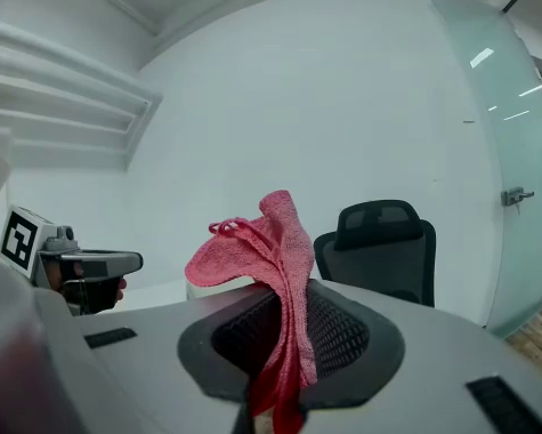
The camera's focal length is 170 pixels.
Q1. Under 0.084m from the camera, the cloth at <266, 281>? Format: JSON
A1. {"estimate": false}

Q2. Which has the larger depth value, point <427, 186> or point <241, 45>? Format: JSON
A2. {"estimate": "point <241, 45>"}

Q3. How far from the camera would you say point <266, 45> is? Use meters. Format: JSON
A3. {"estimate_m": 0.751}

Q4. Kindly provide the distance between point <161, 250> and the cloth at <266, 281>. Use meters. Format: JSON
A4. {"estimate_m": 1.428}

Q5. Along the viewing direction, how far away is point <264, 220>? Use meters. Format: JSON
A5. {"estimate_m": 0.119}

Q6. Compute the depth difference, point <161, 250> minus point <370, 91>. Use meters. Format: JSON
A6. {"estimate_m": 0.627}

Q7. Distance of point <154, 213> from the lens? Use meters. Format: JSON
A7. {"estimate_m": 1.218}

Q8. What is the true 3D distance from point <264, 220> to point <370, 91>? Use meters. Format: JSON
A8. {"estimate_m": 0.919}

